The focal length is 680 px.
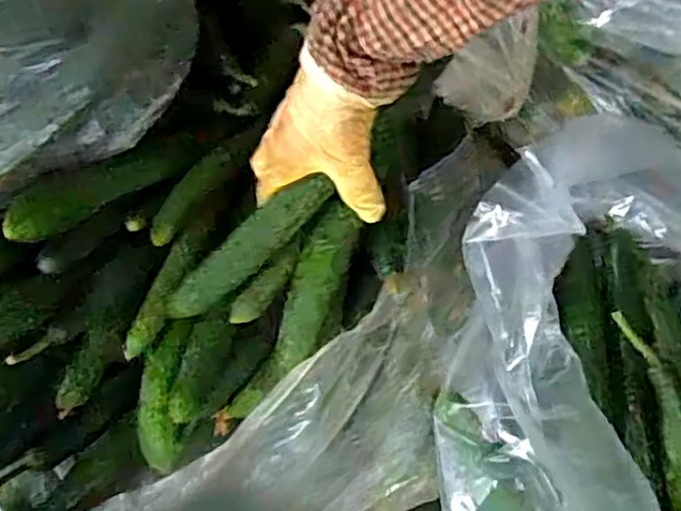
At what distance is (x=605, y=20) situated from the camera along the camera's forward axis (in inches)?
15.85

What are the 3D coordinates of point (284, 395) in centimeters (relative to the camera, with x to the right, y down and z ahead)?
(-3.8, 9.6, 46.5)

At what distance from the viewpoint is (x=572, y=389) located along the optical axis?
479mm

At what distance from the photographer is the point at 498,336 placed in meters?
0.483

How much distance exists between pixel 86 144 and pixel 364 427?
285 millimetres

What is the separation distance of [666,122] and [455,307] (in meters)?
0.208

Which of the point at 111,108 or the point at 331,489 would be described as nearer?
the point at 111,108

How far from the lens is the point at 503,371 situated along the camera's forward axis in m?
0.474

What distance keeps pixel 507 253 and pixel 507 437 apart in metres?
0.127

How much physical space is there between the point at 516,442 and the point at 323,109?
0.831 ft

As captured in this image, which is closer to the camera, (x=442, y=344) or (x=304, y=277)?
(x=304, y=277)

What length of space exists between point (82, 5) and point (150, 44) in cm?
5.0

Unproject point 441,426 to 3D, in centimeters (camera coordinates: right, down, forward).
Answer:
(7.2, 12.2, 49.1)

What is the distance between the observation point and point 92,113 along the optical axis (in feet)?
1.452

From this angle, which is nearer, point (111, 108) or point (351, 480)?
point (111, 108)

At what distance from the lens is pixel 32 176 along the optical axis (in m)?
0.442

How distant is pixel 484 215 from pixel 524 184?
0.141 ft

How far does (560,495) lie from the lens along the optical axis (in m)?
0.444

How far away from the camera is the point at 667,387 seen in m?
0.481

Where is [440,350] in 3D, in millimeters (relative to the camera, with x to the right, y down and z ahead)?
(75, 72, 518)

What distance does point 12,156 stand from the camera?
42.4cm
